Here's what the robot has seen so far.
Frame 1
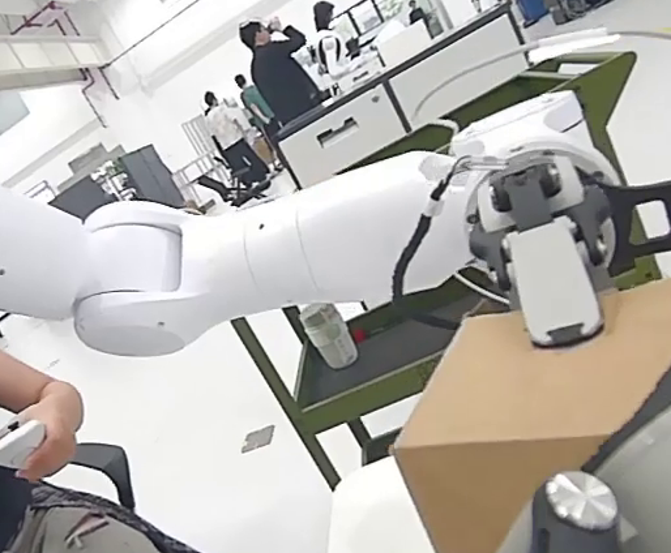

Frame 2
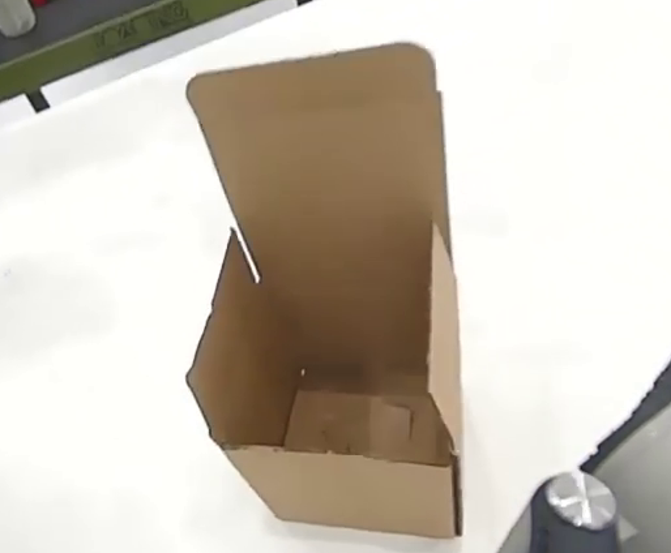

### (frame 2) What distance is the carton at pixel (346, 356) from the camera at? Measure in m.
Roughly 0.304 meters from the viewpoint.

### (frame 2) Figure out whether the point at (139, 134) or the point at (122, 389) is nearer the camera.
That's the point at (122, 389).

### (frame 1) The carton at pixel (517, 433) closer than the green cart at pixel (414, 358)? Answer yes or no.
yes

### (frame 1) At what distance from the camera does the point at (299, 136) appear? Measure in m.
Looks like 1.885 meters.

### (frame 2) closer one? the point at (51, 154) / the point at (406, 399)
Closer: the point at (406, 399)

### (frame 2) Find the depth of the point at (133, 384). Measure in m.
Roughly 0.350 meters.

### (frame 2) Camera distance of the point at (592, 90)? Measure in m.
The depth is 0.415 meters.

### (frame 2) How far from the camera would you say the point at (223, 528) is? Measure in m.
About 0.287 meters from the camera.

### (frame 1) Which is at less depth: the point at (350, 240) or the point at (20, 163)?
Closer: the point at (350, 240)

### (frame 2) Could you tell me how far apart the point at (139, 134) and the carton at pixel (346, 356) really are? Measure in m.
Somewhere around 0.297 meters.

